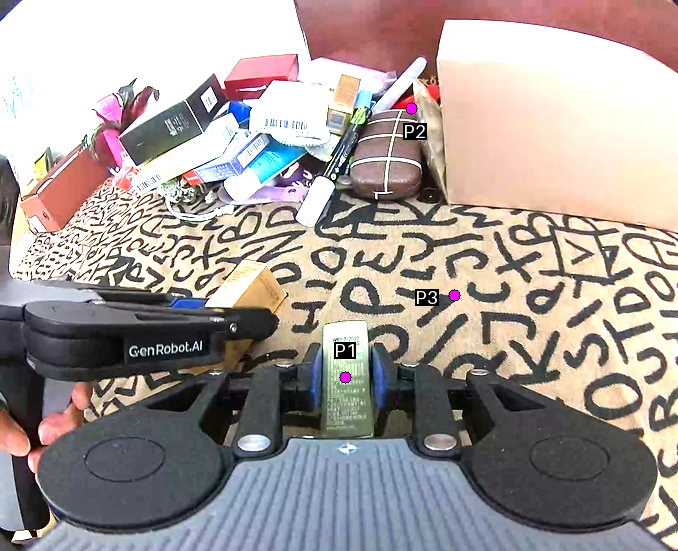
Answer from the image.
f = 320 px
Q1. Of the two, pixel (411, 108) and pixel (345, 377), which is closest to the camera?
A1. pixel (345, 377)

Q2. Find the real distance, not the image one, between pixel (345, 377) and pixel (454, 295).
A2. approx. 0.092 meters

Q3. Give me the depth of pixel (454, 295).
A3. approx. 0.183 meters

